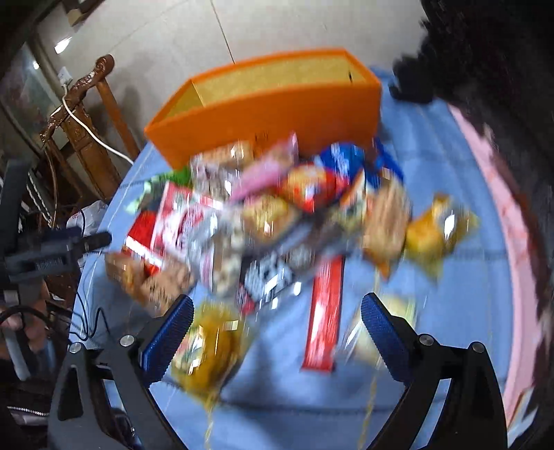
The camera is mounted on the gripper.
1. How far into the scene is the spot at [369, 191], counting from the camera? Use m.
It's about 0.217m away.
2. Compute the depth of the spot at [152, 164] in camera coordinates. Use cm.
It's 40.3cm away.
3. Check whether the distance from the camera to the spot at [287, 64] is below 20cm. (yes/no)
No.
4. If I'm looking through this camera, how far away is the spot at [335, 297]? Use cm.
About 19.4cm.
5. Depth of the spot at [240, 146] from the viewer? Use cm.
26.3cm.
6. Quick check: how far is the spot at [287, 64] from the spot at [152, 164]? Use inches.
I'd say 14.1in.
